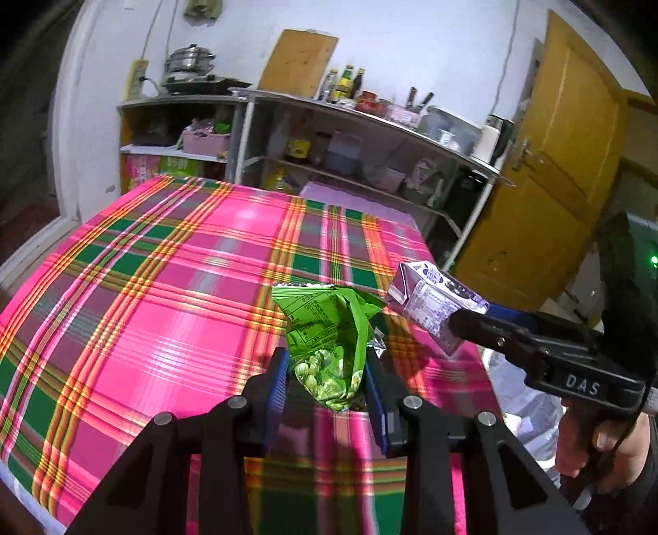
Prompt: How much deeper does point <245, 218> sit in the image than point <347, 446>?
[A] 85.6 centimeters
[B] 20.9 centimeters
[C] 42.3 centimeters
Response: [B] 20.9 centimeters

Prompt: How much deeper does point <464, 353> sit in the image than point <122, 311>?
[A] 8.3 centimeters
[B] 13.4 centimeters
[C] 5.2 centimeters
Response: [A] 8.3 centimeters

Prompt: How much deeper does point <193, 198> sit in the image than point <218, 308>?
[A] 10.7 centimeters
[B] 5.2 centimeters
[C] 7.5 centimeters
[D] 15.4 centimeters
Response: [D] 15.4 centimeters

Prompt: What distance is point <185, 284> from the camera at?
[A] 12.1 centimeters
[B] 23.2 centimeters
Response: [B] 23.2 centimeters

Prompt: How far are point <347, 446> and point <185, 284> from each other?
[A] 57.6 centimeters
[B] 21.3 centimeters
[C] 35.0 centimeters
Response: [B] 21.3 centimeters

